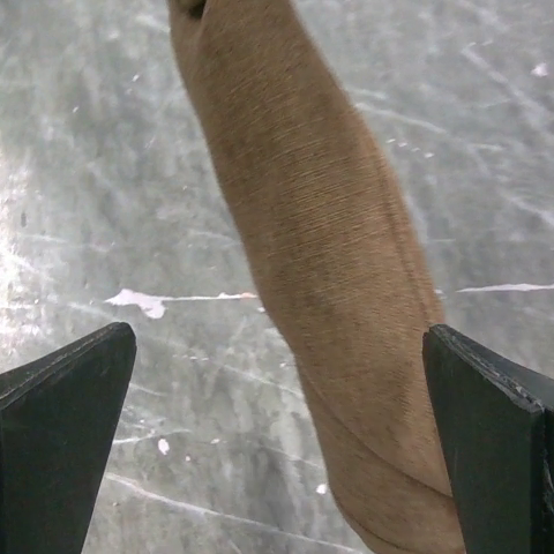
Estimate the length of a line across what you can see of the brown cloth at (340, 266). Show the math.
Physical span ≈ 5.8 cm
Edge pixels: (259, 295), (416, 240)
Span in the image = sqrt((416 - 259)^2 + (295 - 240)^2) = 166 px
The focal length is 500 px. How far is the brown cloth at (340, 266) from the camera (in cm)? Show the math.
Distance from the camera = focal length * physical span / span in the image = 500 * 5.8 / 166 = 17.5 cm
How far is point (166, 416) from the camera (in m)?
0.285
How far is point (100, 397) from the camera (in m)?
0.126
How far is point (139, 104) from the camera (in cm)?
32.6
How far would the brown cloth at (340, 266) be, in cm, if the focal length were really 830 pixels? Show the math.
Distance from the camera = focal length * physical span / span in the image = 830 * 5.8 / 166 = 29.0 cm
